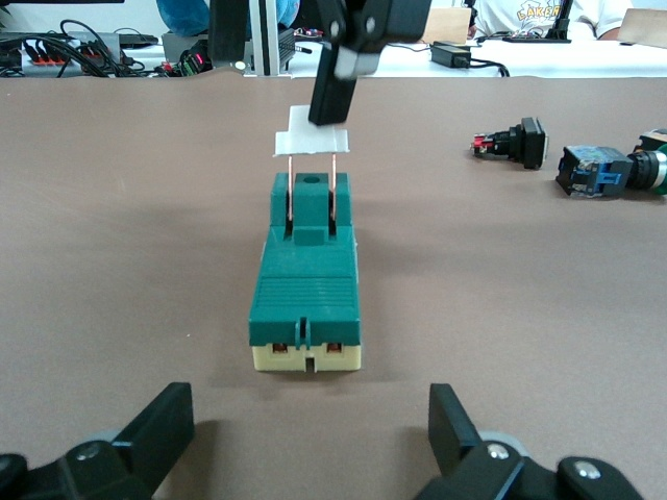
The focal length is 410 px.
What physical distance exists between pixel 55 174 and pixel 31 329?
203 mm

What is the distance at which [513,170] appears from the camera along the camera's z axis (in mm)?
355

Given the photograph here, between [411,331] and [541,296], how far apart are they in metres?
0.08

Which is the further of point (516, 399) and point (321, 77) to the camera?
point (321, 77)

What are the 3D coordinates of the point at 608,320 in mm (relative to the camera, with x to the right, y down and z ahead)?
(132, 32, 195)

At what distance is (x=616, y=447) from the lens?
141 millimetres

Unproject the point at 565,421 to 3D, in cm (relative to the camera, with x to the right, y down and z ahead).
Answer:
(8.5, 6.2, 14.9)

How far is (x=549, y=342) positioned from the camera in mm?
183

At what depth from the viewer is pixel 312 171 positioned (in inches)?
13.68

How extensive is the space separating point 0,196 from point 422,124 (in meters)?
0.40

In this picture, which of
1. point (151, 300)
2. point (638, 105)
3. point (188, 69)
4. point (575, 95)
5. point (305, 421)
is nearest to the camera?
point (305, 421)

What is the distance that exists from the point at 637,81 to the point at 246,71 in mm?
673

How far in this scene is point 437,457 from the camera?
0.14 m

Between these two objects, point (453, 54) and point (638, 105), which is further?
point (453, 54)

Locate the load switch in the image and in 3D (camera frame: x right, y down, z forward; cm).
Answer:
(304, 282), at (-1.3, 1.2, 16.9)

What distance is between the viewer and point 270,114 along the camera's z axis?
0.50 m

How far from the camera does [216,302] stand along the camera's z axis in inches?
8.00

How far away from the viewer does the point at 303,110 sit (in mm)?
233
